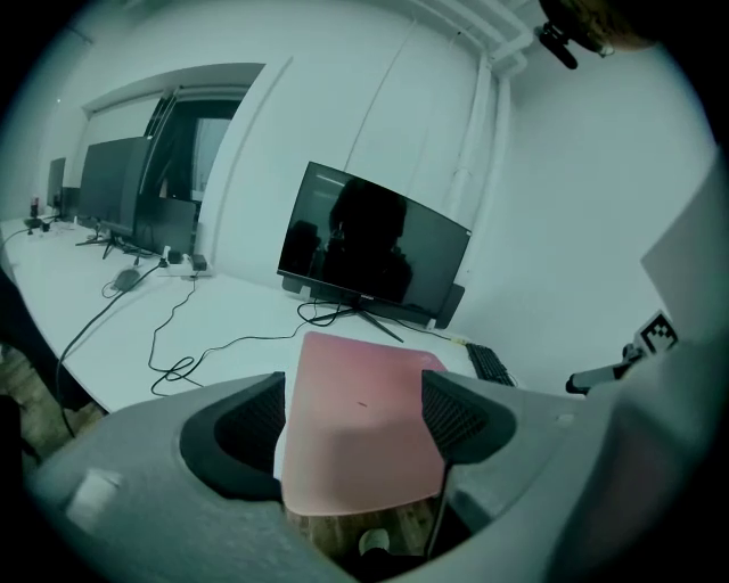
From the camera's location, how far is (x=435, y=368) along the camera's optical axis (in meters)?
0.489

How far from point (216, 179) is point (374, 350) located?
93.3 cm

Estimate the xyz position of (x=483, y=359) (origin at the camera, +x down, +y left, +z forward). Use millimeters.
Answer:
(283, -494, 588)

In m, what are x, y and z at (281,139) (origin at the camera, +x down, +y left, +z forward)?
(-0.648, 0.344, 0.560)

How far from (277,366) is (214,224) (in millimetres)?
704

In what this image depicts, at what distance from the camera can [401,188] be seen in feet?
2.373

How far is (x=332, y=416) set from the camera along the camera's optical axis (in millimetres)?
247

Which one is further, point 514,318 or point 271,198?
point 514,318

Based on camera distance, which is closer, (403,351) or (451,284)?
(403,351)

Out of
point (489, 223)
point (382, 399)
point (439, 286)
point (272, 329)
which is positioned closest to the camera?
point (382, 399)

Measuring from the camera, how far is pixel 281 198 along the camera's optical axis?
640mm

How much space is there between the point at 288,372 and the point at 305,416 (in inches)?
3.99

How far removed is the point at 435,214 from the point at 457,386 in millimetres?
610

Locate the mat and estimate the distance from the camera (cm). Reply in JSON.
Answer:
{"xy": [358, 421], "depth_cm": 25.2}

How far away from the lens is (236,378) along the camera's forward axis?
9.61 inches

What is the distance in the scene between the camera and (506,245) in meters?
0.811

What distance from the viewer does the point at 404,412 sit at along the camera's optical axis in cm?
29.6

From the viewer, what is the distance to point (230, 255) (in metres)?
0.655
